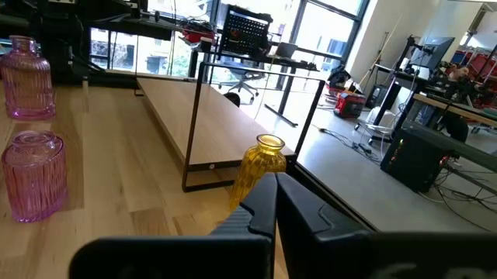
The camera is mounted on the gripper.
Is the ribbed pink vase at pixel [33, 157] to the gripper's left or to its right? Left.
How far in the gripper's pointing direction does the yellow vase at pixel [265, 160] lie beyond the fingertips? 0.182 m.
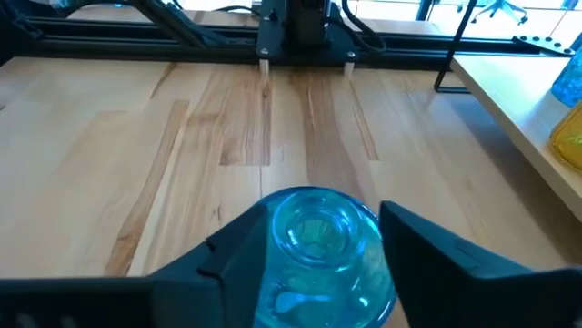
Is the blue vase at pixel [566, 87] to the gripper's left or to its right? Right.
How far in the gripper's pointing direction does the blue vase at pixel [566, 87] lie beyond the fingertips? 0.181 m.
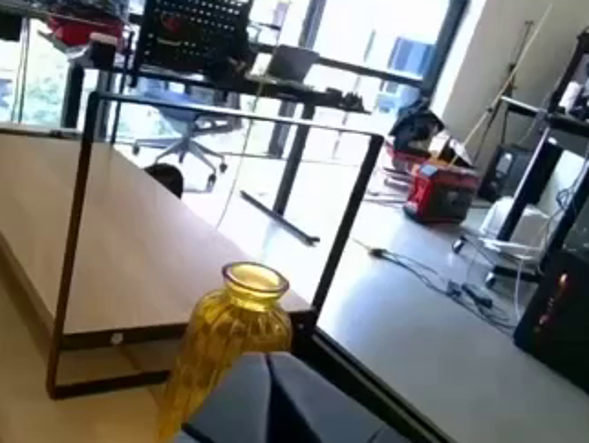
How far in the gripper's pointing direction does the yellow vase lie beyond the fingertips? 0.180 m.
